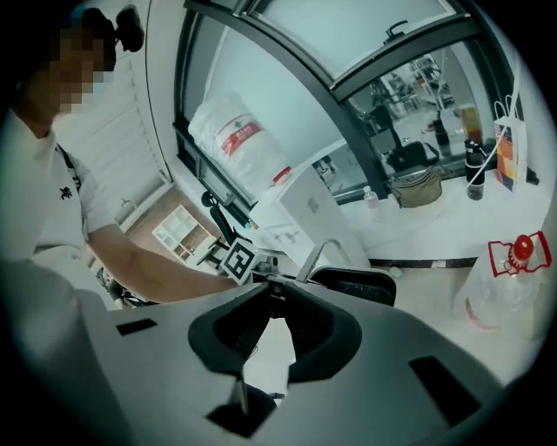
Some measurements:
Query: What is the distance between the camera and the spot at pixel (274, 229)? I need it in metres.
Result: 0.621 m
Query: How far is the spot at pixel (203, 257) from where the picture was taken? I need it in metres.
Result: 1.159 m
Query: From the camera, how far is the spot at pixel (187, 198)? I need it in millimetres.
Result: 3192 mm
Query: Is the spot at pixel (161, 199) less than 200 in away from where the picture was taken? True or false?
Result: true
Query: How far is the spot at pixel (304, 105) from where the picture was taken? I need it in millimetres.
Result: 652 mm
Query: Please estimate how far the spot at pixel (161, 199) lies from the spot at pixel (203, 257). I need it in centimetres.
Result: 317.7 cm
